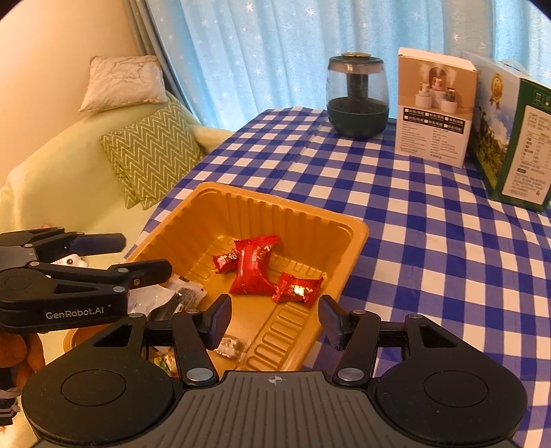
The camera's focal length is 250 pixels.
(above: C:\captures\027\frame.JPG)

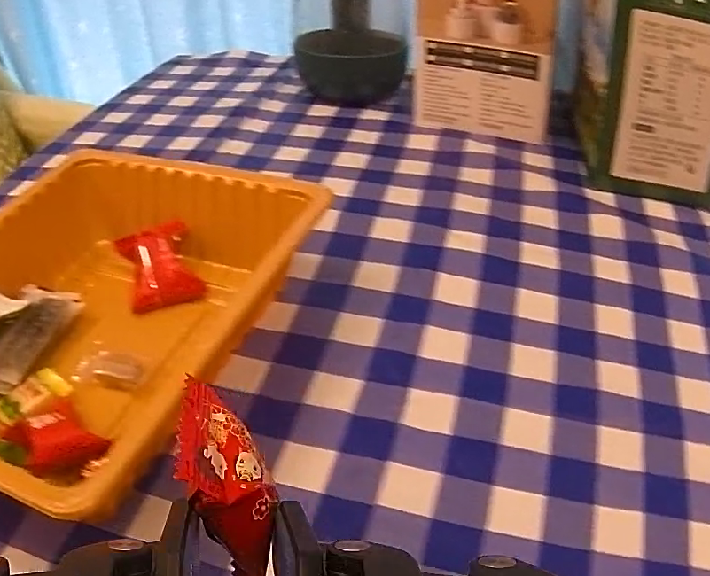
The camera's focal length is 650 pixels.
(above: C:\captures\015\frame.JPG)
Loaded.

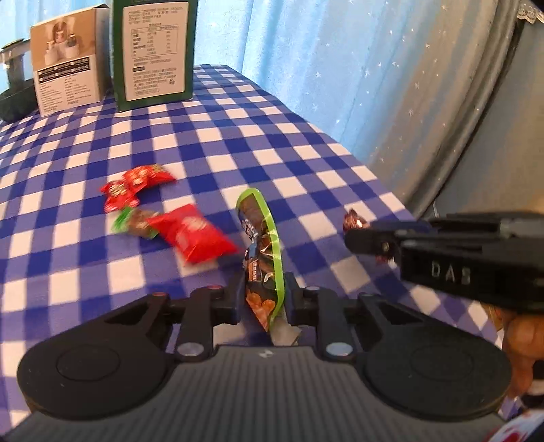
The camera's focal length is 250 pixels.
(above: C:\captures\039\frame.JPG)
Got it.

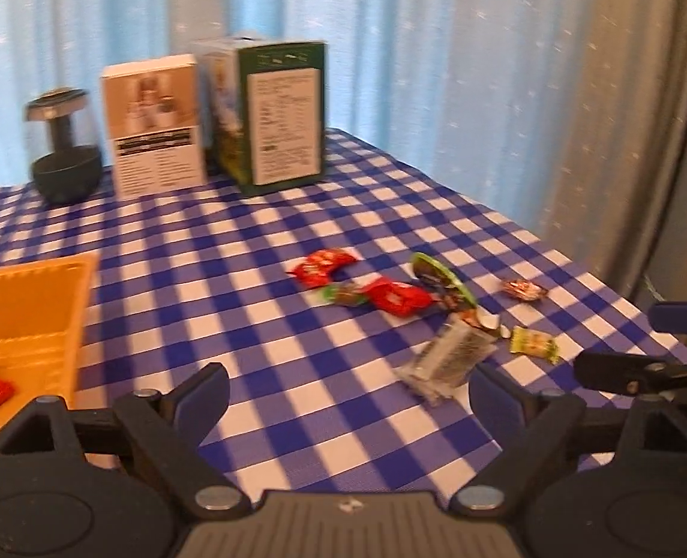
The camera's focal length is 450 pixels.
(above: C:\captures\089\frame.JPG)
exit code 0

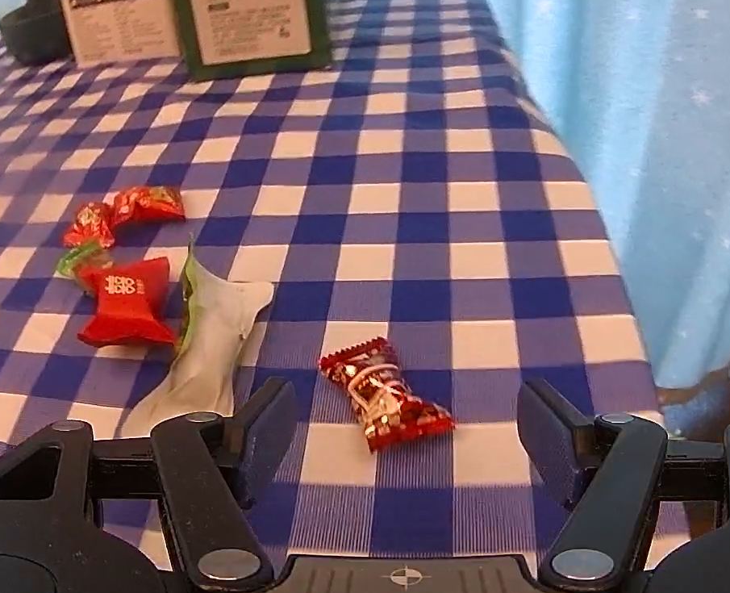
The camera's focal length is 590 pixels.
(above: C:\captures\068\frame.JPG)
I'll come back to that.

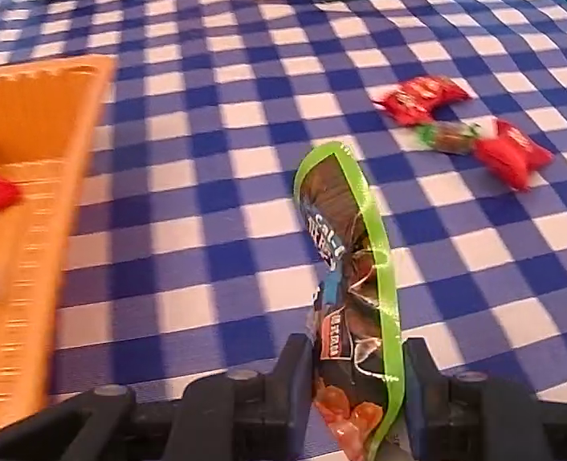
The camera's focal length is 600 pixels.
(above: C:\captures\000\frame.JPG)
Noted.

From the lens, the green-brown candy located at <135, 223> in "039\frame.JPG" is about 17.9 cm away.
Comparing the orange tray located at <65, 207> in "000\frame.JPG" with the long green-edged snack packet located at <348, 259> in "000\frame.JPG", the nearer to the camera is the long green-edged snack packet.
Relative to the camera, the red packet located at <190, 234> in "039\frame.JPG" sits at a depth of 16.4 cm.
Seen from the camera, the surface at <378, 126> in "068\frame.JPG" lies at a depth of 39.1 cm.
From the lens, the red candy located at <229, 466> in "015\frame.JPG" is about 13.0 cm away.
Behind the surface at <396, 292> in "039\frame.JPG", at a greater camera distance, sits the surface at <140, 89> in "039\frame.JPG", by 12.8 cm.
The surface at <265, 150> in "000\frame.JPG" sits 39.8 cm from the camera.
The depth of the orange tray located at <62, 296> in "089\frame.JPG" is 34.6 cm.
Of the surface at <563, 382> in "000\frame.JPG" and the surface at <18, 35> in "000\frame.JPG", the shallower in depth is the surface at <563, 382> in "000\frame.JPG".
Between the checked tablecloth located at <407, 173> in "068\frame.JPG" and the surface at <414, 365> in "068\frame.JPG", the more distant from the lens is the checked tablecloth located at <407, 173> in "068\frame.JPG".
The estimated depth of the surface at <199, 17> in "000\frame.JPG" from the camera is 54.6 cm.
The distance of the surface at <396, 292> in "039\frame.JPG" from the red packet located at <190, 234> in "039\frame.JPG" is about 17.0 cm.
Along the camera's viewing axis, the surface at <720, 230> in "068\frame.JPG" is 74.8 cm out.
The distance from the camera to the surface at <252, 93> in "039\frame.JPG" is 42.0 cm.
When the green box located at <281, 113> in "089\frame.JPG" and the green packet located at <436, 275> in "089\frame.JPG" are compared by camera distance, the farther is the green box.
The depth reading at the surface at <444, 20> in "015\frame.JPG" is 58.5 cm.
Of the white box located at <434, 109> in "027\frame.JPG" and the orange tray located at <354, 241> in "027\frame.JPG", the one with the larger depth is the white box.
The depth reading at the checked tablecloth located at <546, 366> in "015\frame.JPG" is 39.0 cm.
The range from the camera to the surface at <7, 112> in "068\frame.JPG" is 50.1 cm.
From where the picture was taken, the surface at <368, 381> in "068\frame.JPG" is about 22.5 cm away.
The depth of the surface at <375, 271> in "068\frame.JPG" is 29.4 cm.
